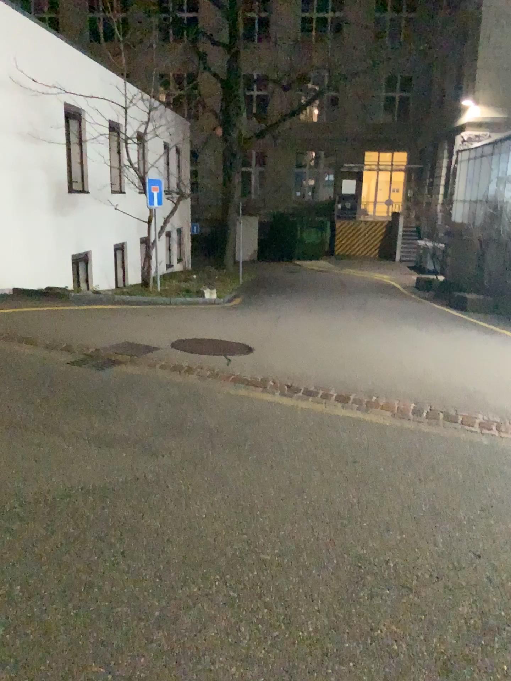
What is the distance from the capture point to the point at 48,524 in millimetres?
2846

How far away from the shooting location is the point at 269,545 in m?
2.80

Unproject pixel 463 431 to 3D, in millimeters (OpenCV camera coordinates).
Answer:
(1625, 763, 4410)

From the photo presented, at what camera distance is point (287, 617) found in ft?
7.62

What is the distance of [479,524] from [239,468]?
1429 mm

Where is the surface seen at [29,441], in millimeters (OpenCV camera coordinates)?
(-1495, 721, 3760)

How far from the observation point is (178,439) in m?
3.99

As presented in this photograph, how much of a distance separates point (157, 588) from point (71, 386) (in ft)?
9.20

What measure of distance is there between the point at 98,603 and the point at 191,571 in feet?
1.40

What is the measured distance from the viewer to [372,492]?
339 centimetres

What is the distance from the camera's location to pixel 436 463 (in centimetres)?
383

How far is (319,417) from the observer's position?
15.0 feet

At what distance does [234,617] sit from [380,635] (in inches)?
23.2

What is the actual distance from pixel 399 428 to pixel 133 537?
7.86 ft

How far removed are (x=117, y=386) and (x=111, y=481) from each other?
1.77 m

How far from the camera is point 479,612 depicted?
2436mm

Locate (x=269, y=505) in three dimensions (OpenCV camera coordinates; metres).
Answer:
(0.08, 0.97, 3.17)

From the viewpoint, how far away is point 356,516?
3113 mm
